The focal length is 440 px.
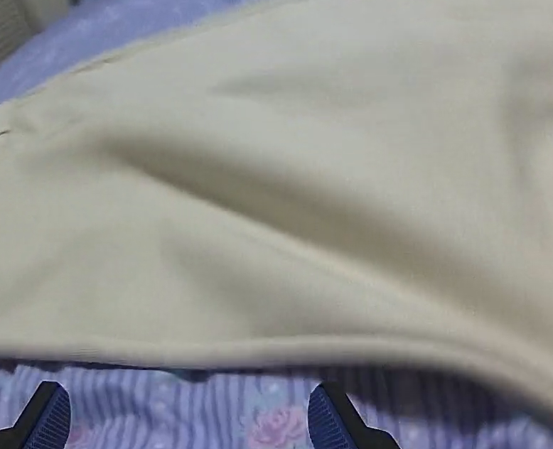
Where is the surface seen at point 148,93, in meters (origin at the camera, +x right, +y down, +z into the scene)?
(-0.083, -0.090, 0.278)

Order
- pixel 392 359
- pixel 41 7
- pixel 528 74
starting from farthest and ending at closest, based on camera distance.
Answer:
pixel 41 7 → pixel 528 74 → pixel 392 359

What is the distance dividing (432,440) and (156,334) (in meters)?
0.099

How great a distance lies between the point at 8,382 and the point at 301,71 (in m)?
0.216

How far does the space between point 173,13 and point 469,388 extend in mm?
532

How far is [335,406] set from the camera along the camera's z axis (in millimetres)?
95

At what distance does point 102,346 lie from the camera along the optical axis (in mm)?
144

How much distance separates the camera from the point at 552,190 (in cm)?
15.8

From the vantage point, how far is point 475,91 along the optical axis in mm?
202

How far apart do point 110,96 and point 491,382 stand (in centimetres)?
29.6

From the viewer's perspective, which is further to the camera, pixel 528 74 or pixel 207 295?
pixel 528 74

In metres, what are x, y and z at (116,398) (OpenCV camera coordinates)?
(-0.054, 0.060, 0.135)

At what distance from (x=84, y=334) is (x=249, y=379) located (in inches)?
2.57

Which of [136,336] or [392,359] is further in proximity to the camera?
[136,336]

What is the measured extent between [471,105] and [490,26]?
105 millimetres

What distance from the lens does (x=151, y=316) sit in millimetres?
150

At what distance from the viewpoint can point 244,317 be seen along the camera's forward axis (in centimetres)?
14.3

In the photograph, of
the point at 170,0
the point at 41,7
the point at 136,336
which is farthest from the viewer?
the point at 41,7

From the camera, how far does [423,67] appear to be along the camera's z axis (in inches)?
8.72

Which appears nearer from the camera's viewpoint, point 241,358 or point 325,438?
point 325,438

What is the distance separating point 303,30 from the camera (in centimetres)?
30.2

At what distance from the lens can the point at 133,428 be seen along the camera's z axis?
12.7 cm

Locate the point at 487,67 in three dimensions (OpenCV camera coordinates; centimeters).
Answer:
(12.0, -8.7, 21.2)
